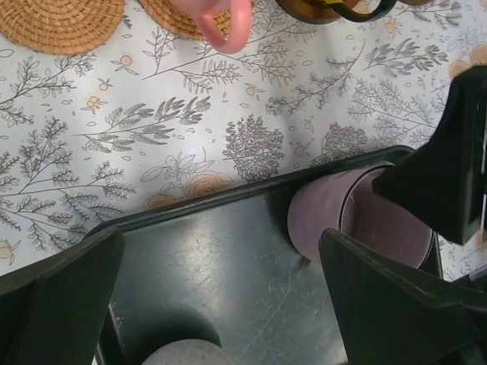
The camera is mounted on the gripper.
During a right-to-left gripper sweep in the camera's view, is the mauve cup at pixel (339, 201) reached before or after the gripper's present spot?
Before
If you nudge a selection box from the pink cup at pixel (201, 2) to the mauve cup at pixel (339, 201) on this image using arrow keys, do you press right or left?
Right
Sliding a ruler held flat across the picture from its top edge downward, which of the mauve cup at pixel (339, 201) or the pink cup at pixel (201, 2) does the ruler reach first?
The pink cup
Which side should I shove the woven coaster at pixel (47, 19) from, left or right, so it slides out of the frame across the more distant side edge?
Left
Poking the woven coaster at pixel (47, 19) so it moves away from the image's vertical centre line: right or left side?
Right
